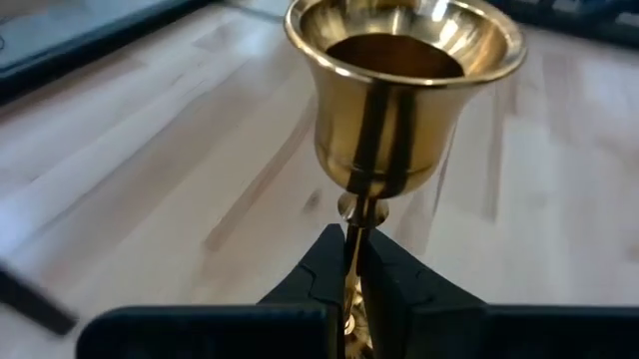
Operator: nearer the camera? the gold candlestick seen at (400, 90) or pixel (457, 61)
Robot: gold candlestick seen at (400, 90)
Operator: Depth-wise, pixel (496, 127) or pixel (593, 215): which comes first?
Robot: pixel (593, 215)
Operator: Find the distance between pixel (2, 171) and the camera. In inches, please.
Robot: 9.0
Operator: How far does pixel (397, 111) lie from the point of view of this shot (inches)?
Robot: 2.4
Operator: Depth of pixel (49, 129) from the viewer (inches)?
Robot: 10.2
